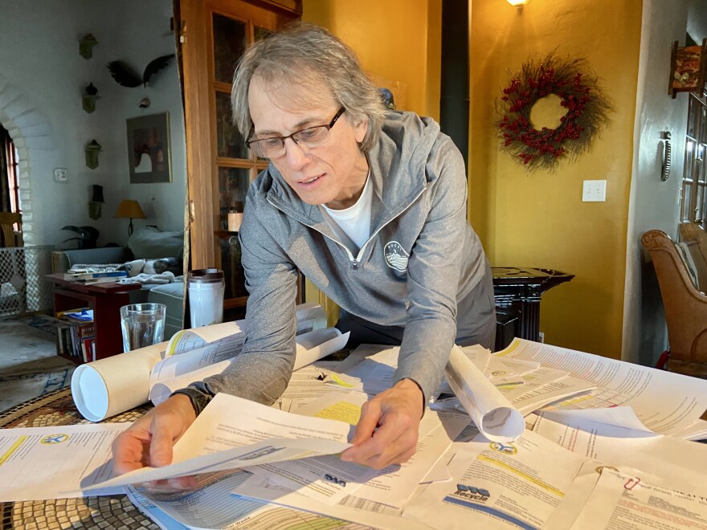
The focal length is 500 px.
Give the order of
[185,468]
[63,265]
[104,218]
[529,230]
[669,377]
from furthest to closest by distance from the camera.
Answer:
[104,218], [63,265], [529,230], [669,377], [185,468]

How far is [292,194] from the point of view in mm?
944

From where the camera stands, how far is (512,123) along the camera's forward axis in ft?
9.42

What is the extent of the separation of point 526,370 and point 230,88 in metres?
2.16

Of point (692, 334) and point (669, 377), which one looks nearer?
point (669, 377)

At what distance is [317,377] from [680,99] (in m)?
3.26

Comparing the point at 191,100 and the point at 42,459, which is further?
the point at 191,100

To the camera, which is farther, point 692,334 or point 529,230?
point 529,230

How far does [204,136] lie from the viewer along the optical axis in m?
2.42

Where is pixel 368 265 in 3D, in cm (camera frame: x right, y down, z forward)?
(3, 0, 95)

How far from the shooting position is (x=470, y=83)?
302 cm

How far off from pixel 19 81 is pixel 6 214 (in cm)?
154

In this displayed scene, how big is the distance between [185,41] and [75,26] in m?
4.65

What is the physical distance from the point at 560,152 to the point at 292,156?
2.32 m

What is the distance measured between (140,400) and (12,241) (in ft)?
20.9

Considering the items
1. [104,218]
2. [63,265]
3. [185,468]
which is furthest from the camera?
[104,218]

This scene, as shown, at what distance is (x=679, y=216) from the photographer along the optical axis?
3.39 metres

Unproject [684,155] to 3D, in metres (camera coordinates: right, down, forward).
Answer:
(2.19, -0.73, 3.35)

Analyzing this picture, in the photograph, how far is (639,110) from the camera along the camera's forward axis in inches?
100

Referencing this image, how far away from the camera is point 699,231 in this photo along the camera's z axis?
10.7ft

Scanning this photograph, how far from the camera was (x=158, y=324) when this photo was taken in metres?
0.97

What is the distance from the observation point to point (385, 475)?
57cm

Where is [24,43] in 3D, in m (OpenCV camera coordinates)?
(-3.53, -2.37, 5.41)
